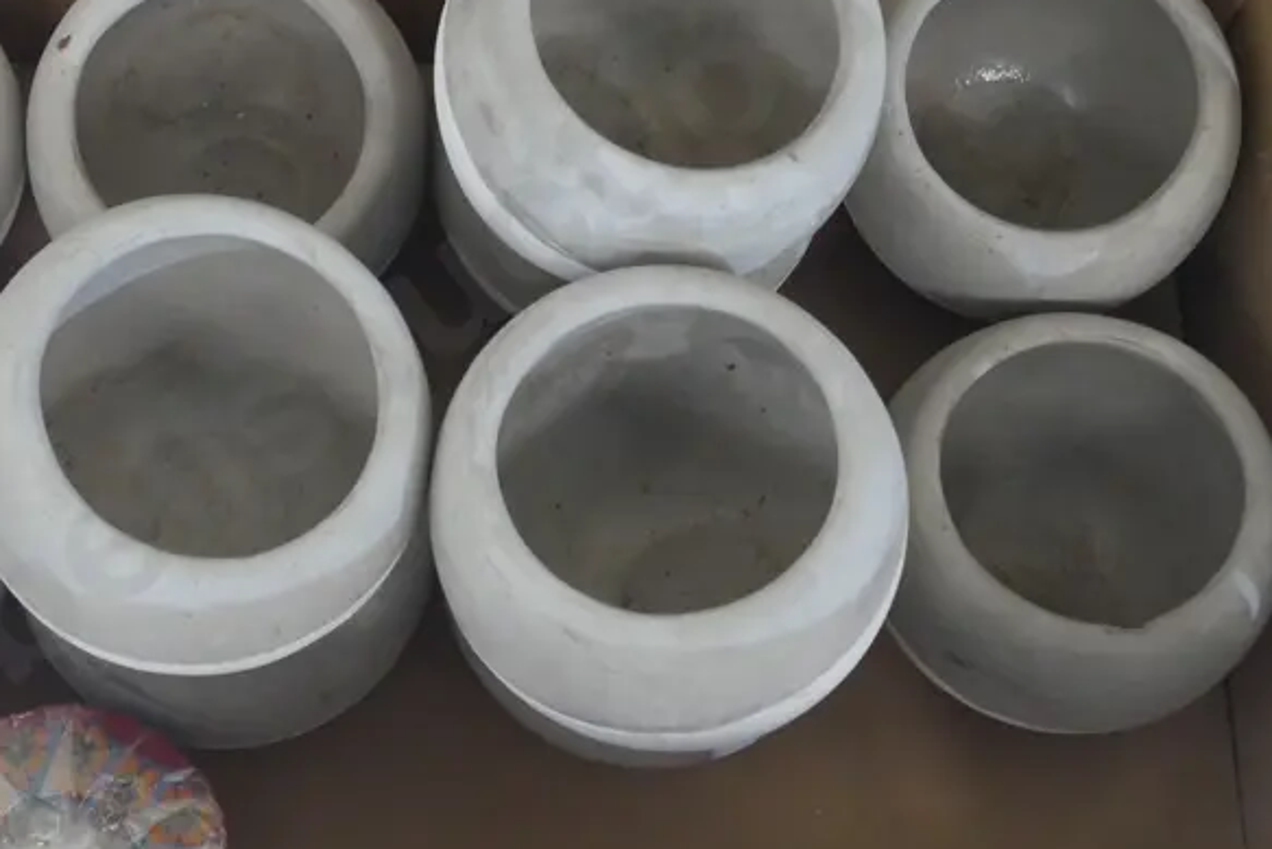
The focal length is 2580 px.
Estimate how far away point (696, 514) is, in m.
0.634
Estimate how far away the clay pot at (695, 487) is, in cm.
69.3
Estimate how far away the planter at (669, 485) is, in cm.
69.3
